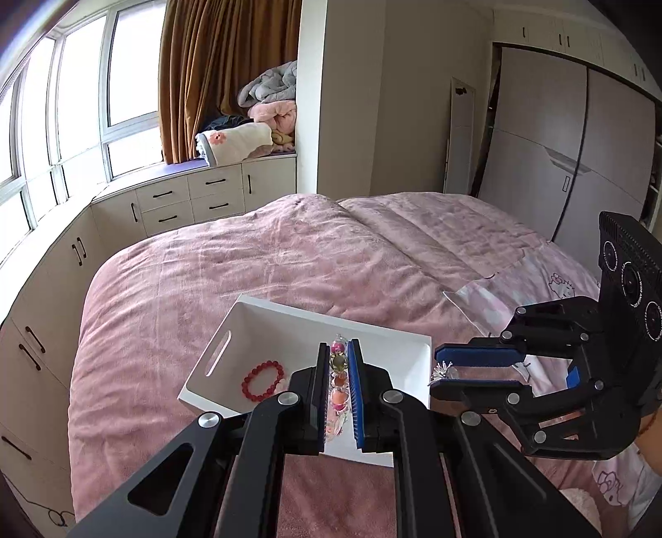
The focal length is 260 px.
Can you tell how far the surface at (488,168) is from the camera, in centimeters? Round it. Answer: 194 centimeters
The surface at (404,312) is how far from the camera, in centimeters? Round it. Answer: 45 centimeters
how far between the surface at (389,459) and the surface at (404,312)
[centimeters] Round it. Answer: 28 centimeters
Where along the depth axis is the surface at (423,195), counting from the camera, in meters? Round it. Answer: 1.09 meters
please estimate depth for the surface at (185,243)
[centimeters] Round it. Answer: 61 centimeters
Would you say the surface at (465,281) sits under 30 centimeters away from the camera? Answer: no
